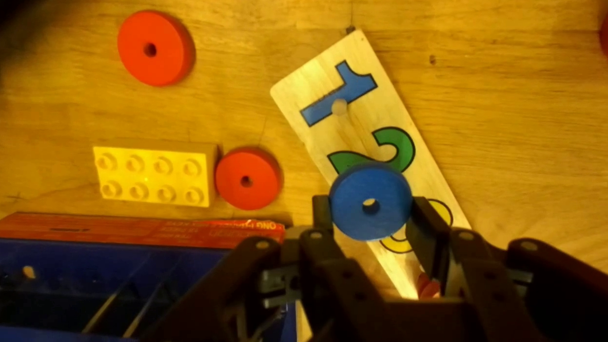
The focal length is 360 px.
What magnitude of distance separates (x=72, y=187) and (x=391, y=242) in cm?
19.9

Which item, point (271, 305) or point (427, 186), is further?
point (427, 186)

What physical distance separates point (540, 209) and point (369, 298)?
154 millimetres

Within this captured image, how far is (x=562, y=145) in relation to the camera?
180 millimetres

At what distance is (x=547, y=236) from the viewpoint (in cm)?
19.7

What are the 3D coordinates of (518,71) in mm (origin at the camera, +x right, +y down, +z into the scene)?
(102, -48, 171)

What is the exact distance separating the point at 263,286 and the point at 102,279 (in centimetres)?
14.1

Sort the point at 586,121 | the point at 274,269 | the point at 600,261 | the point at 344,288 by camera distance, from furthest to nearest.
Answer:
the point at 600,261 > the point at 586,121 > the point at 274,269 > the point at 344,288

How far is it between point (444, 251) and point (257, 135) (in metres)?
0.114

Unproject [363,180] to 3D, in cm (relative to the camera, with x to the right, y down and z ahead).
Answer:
(2.6, 0.4, 15.4)

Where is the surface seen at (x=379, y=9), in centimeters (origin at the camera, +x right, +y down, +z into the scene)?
(3.5, -7.6, 16.9)

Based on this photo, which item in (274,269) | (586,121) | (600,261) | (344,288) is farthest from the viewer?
(600,261)

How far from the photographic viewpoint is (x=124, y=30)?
0.178 meters

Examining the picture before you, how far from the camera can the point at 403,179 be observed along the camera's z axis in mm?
154

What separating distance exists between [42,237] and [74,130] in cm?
6.4

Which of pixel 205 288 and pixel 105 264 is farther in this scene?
pixel 105 264

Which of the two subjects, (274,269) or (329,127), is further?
(329,127)

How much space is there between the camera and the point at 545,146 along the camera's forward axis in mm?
181

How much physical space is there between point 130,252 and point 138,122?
73 millimetres

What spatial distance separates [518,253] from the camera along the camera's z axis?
0.381 feet

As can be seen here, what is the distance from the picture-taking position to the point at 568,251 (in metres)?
0.199

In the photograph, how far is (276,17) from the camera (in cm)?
17.6

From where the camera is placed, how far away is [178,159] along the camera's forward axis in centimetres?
18.8
